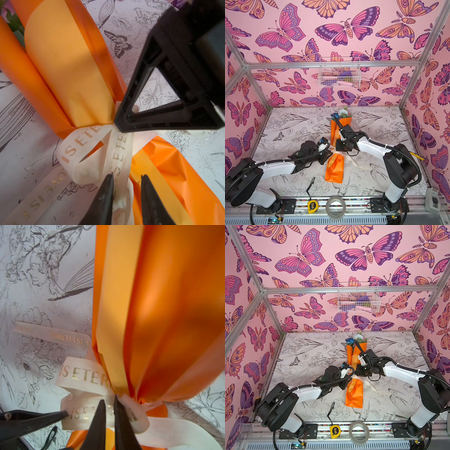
<question>What's the extra depth of pixel column 60, row 45 beyond pixel column 180, row 55? Give it in meters. Reply in plain English.</question>
<answer>0.064m more distance.</answer>
<question>From where this photo was taken, how far away is the ribbon seen at column 90, row 140? Give it in meters. Reply in plain English.</question>
<answer>That's 0.112m.</answer>
<question>How far is pixel column 145, row 24 away from pixel column 93, row 134? Give it in meters. Reply in plain English.</question>
<answer>0.369m or so.</answer>
<question>What's the range from the camera to pixel column 214, row 216? Give it in meters. Reply in plain English.</question>
<answer>About 0.125m from the camera.</answer>
<question>Say the depth of pixel column 93, row 134. Give it in meters. Reply in plain English.</question>
<answer>That's 0.118m.</answer>
<question>Checking: how far is the ribbon seen at column 90, row 140 from pixel column 180, row 55? Give it in meters. Reply in plain English.</question>
<answer>Roughly 0.089m in a straight line.</answer>
<question>i need the depth for pixel column 118, row 46
Give it in meters. Reply in plain English.</question>
<answer>Somewhere near 0.290m.</answer>
<question>what depth is pixel column 145, row 24 at
Give it in meters. Reply in plain English.</question>
<answer>Somewhere near 0.356m.</answer>
